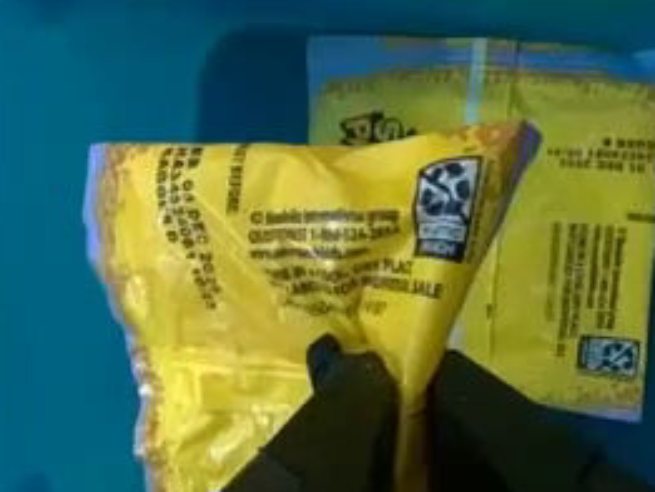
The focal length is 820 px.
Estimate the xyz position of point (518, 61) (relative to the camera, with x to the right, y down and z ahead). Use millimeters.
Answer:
(40, -39, 170)

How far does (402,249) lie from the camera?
0.334 feet

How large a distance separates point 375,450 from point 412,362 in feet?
0.07

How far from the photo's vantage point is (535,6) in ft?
0.54

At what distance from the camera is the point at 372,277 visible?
0.10 m

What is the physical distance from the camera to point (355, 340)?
0.10m

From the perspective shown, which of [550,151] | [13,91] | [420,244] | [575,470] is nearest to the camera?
[575,470]

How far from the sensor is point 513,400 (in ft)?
0.28

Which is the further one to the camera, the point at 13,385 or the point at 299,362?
the point at 13,385

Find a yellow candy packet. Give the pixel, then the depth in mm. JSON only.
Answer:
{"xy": [274, 259], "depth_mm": 106}

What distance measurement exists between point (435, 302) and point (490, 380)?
0.01 metres

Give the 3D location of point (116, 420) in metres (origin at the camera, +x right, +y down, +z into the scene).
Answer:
(-0.049, 0.041, 0.190)

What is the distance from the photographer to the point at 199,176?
10.9 centimetres

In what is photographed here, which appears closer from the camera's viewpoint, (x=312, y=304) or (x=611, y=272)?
(x=312, y=304)

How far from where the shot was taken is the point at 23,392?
162 mm

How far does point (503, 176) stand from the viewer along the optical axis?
0.332 feet

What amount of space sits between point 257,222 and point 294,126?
0.09 metres

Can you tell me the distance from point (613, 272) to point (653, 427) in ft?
0.13
